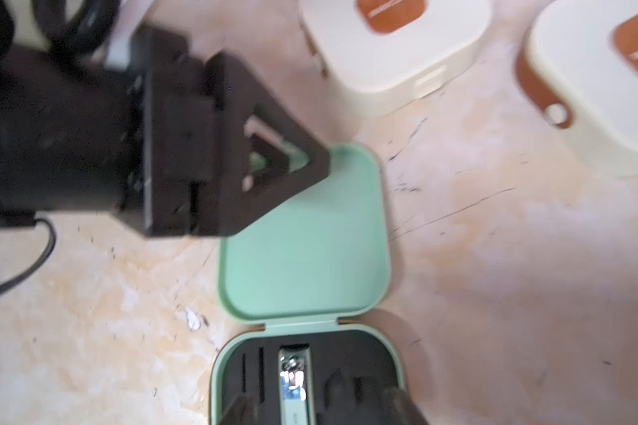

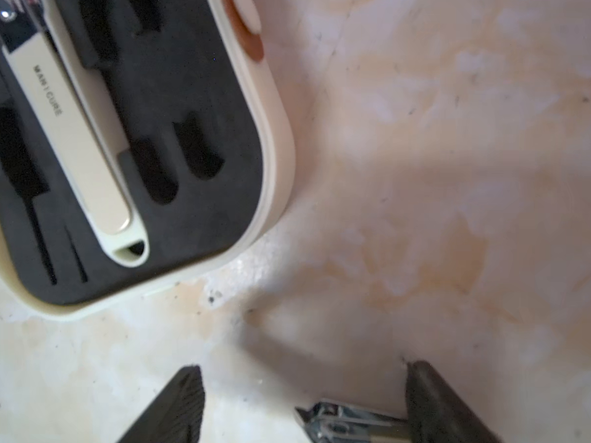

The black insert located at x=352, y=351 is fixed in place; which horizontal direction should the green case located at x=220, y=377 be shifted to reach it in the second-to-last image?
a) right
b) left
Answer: a) right
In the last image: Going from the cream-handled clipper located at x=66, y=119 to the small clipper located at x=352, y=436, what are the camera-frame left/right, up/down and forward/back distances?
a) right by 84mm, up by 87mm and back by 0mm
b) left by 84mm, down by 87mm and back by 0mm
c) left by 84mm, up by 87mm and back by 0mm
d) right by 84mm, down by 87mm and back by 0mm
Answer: d) right by 84mm, down by 87mm and back by 0mm
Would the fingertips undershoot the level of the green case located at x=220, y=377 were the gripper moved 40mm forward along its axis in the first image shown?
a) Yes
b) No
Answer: a) Yes
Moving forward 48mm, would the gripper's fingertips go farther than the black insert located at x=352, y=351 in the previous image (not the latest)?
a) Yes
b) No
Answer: b) No
